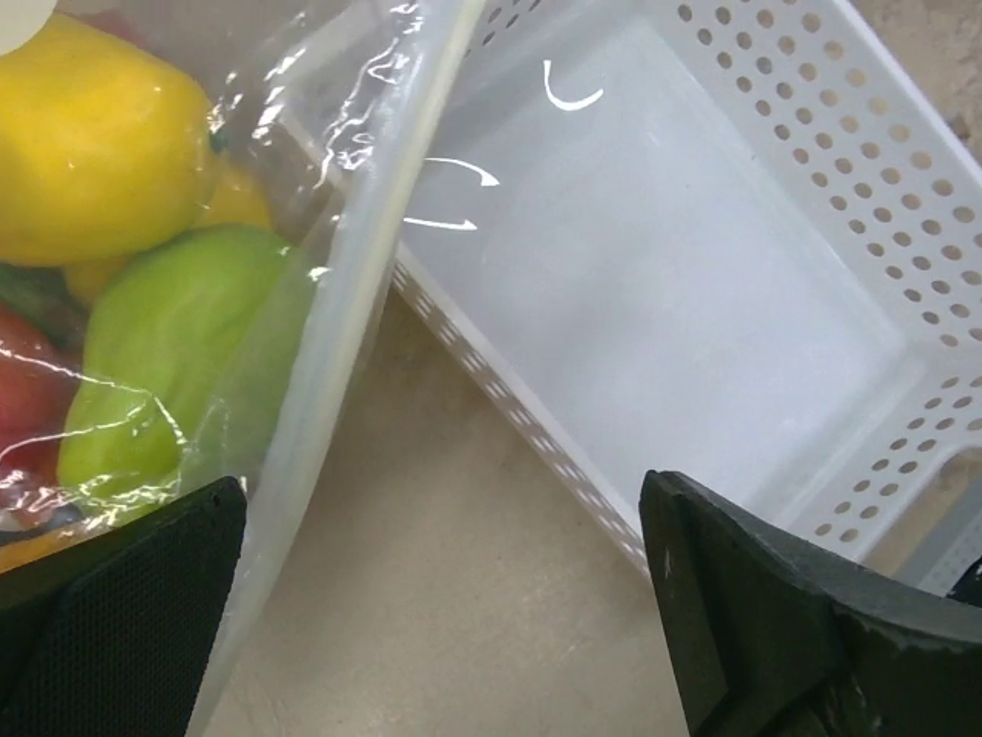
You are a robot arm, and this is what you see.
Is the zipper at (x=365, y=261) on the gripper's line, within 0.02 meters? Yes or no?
No.

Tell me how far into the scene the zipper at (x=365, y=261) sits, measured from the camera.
0.135 meters.

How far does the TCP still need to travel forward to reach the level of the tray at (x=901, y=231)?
0.172 meters.

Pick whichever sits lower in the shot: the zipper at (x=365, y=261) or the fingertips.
The fingertips.

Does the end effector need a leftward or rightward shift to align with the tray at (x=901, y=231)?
Right.

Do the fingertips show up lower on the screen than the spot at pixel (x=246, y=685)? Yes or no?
No.

